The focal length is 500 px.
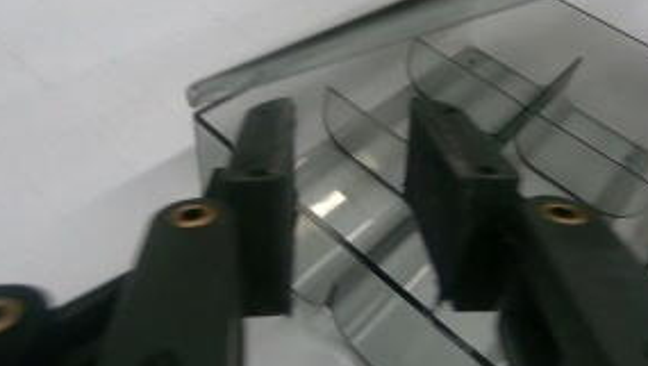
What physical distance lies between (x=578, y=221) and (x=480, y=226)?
0.01m

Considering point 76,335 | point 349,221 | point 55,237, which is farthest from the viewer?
point 349,221

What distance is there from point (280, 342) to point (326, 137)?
0.298 feet

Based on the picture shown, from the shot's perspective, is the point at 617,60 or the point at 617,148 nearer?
the point at 617,148

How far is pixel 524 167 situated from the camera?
0.713 feet

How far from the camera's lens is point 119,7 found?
0.25 metres

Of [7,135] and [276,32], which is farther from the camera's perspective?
[276,32]

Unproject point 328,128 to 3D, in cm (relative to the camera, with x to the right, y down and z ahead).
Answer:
(0.2, -2.4, 21.4)

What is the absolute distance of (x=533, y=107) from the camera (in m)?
0.22

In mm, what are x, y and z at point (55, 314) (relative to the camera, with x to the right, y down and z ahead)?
(-35, 17, 65)

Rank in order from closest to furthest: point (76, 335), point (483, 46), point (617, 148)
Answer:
point (76, 335)
point (617, 148)
point (483, 46)

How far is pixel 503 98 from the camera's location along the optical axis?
0.816ft

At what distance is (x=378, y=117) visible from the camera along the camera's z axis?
0.22 m

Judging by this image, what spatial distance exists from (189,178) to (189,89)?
0.156 feet

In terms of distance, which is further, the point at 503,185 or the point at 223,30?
the point at 223,30

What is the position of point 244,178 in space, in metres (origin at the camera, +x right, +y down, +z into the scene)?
(-0.013, -0.001, 0.082)

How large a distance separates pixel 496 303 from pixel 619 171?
0.18 meters

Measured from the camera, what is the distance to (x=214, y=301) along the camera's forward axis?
0.06 meters

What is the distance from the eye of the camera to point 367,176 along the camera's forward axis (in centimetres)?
20.0

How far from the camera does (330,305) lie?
0.16m

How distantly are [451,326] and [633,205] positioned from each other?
0.11m

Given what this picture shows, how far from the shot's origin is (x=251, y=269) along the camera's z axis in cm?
8.3

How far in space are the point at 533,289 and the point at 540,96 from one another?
0.17 metres
